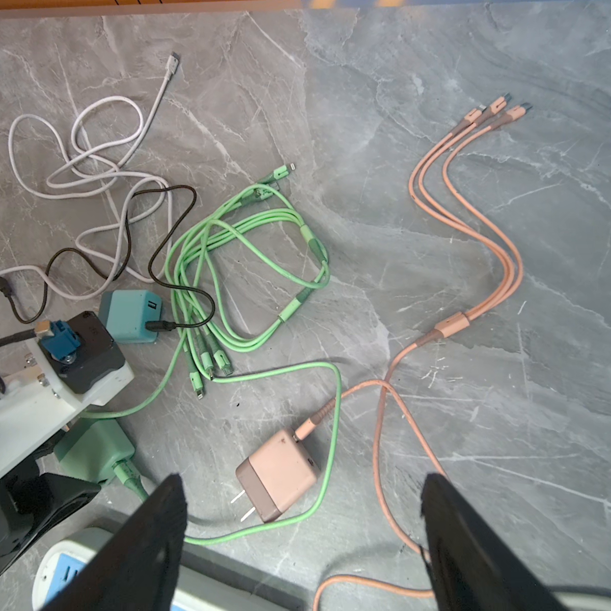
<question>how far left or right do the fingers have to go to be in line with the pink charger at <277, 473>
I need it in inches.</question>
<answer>left 0.6</answer>
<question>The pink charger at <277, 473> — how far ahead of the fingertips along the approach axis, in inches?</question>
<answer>3.8</answer>
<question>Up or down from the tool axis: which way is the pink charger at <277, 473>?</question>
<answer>down</answer>
